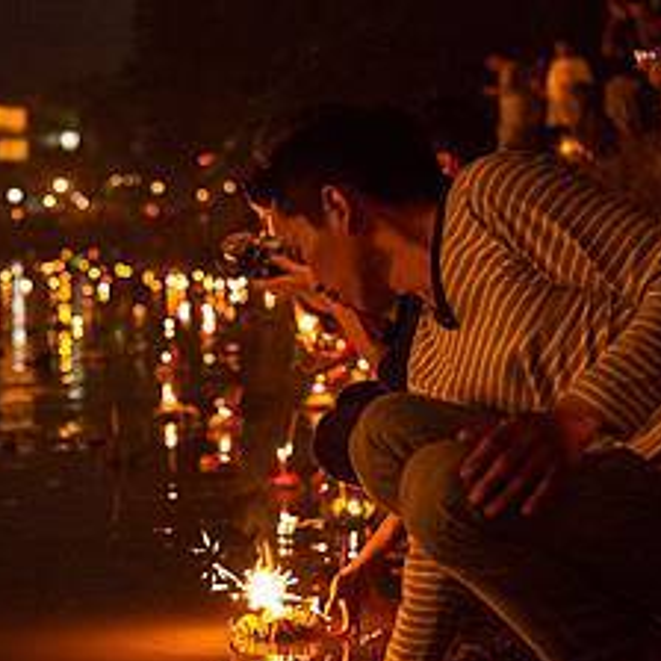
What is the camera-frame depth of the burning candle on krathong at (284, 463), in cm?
1114.8
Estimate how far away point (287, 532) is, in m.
9.781
